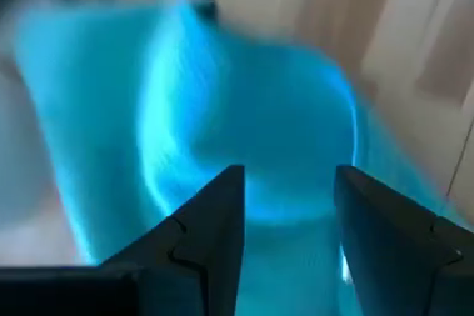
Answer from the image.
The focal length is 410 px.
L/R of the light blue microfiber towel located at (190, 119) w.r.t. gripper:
left
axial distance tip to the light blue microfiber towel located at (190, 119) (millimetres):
44
